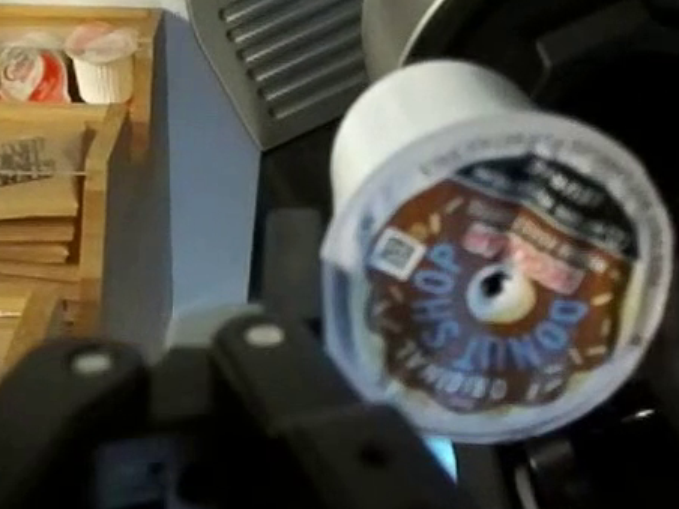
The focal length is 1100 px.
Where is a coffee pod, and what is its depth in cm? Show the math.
Location: (496, 257)
Edges: (327, 238), (669, 273)
Size in the image = √((669 − 327)² + (273 − 238)²) = 344 px
Real size ≈ 4.8 cm
Distance = focal length × real size ÷ size in the image = 1100 × 4.8 ÷ 344 = 15.3 cm
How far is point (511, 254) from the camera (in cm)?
15.2
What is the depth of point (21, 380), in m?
0.114
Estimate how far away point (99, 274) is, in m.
0.365
